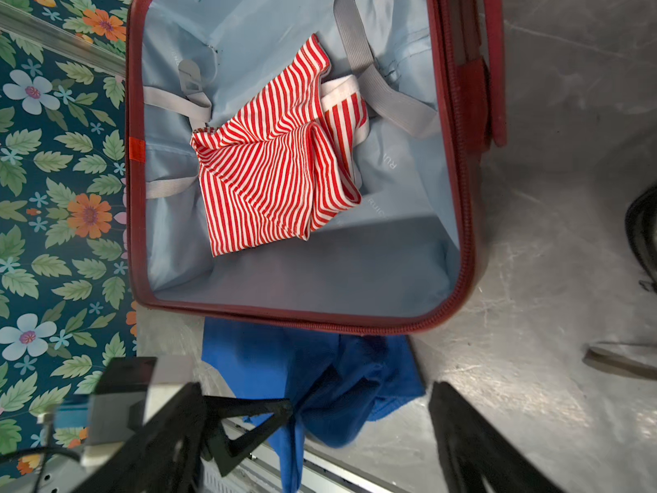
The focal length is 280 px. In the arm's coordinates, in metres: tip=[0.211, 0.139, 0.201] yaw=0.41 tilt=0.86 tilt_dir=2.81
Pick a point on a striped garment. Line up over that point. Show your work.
Striped garment: pixel (276, 178)
Going straight down, the gripper lands at: (454, 313)
Error right in the picture ~ -0.164 m
Error up in the picture ~ 0.129 m
Picture right, in the arm's axes = (cos(yaw), sin(yaw)) = (cos(0.41), sin(0.41)) = (0.917, 0.399)
Picture up, in the arm's axes = (-sin(yaw), cos(yaw)) = (-0.399, 0.917)
Move = error right * picture right + error up * picture up = -0.164 * (0.917, 0.399) + 0.129 * (-0.399, 0.917) = (-0.202, 0.053) m
Target = tip + move = (0.211, 0.139) + (-0.202, 0.053) = (0.009, 0.192) m
Distance to move = sqrt((-0.202)**2 + 0.053**2) = 0.209 m
Lined up already (within 0.02 m)? 0.209 >= 0.02, so no
